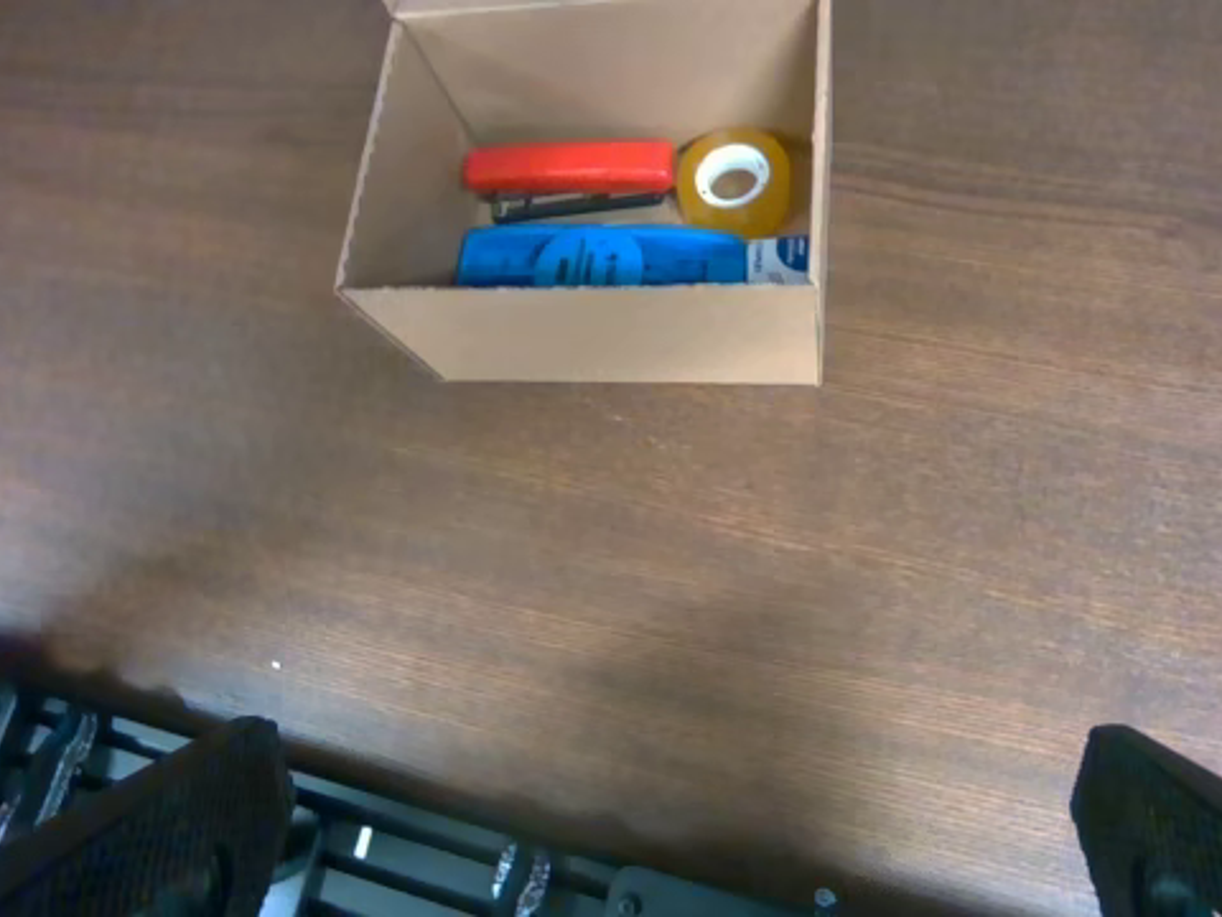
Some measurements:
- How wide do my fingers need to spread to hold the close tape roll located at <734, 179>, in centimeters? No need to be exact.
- 6 centimeters
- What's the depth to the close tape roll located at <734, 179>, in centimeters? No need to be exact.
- 42 centimeters
